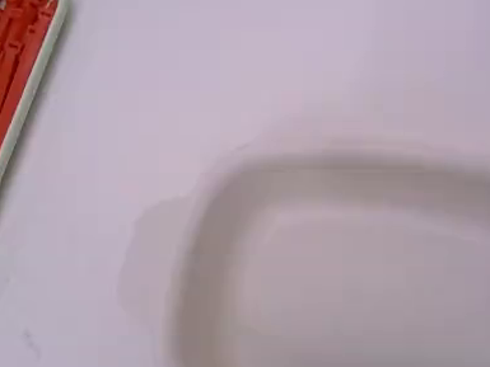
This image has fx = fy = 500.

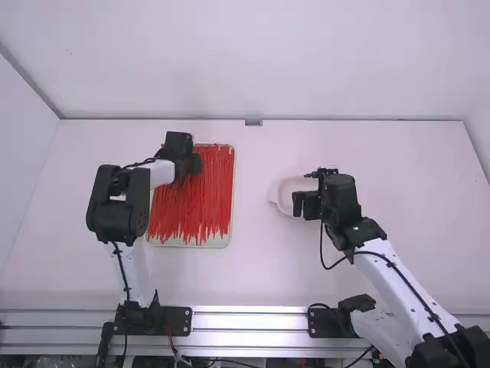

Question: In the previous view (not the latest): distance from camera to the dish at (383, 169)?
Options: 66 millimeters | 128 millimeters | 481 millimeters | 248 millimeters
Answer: 248 millimeters

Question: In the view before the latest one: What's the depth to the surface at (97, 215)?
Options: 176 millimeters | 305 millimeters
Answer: 305 millimeters

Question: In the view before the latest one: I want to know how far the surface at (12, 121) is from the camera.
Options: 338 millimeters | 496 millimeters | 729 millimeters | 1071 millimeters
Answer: 338 millimeters

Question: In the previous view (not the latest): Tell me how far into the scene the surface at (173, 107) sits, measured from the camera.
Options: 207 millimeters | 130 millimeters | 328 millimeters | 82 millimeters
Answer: 328 millimeters

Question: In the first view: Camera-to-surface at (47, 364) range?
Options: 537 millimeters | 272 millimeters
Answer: 272 millimeters

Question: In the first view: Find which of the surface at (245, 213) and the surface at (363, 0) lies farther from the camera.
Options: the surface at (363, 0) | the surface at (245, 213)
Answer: the surface at (363, 0)

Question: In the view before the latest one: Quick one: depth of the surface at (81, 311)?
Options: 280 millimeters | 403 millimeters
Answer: 280 millimeters

